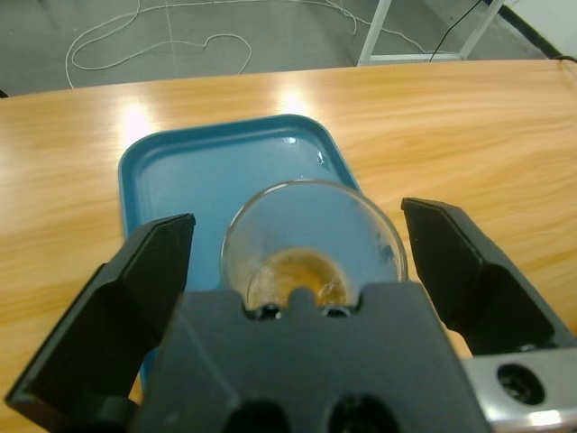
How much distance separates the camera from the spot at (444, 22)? It's about 197.3 cm away.
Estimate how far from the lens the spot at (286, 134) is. That's 24.1 cm.
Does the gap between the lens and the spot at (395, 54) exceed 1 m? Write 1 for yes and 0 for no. 1
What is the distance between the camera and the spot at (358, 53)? That's 163.2 cm.
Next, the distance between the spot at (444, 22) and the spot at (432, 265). Best guess: 269.4 cm.
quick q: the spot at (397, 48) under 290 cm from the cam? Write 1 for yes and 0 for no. 1
